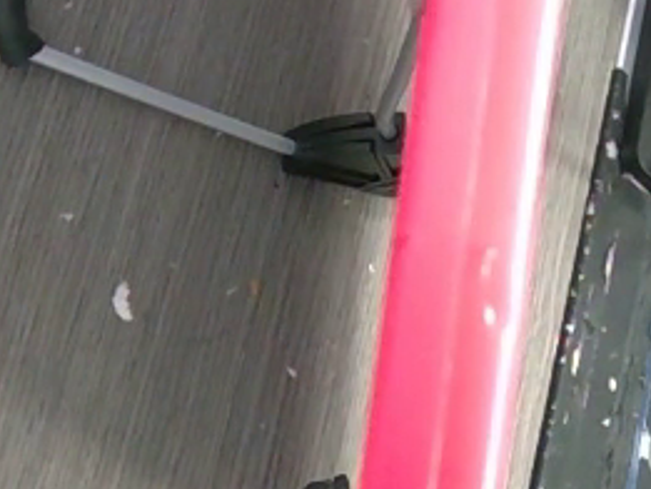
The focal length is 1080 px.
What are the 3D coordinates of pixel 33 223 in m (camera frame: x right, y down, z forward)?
(-0.074, -0.005, 0.283)

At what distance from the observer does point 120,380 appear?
0.965 ft

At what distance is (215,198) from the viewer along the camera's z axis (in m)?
0.323

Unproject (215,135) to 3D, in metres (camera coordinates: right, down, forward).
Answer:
(-0.032, -0.031, 0.326)

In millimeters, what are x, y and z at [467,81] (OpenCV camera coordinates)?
(9, -10, 66)

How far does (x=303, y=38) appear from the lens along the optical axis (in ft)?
1.162

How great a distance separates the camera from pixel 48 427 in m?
0.278

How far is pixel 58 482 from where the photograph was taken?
278 millimetres

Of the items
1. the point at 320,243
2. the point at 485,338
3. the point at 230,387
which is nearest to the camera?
the point at 485,338

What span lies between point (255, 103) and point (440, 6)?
27.2 centimetres

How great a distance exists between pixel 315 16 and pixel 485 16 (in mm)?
298

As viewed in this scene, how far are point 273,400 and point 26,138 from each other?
10.5 centimetres

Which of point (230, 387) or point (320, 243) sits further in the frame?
point (320, 243)

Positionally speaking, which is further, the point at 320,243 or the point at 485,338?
the point at 320,243

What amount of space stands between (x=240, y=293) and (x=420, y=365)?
0.866 feet

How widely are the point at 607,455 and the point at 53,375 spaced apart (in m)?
0.258

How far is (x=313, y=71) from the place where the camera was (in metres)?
0.356

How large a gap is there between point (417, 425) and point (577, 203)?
40.2 centimetres

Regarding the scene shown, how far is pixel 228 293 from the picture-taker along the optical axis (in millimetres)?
322

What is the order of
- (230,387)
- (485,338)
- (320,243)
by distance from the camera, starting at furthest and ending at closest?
(320,243) > (230,387) > (485,338)

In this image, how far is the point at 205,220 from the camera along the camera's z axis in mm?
320

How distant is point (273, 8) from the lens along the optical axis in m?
0.347
